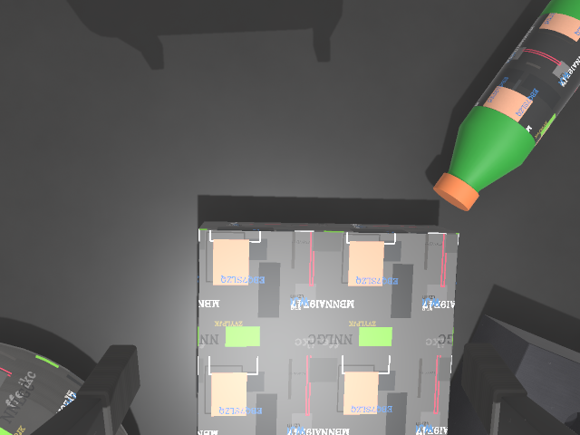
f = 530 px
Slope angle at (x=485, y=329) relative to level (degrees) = 90
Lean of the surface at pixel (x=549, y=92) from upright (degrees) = 82
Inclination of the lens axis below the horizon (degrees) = 83
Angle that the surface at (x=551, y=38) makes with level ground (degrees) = 40
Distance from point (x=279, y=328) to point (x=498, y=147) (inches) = 8
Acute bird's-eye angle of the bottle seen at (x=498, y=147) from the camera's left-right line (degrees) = 54
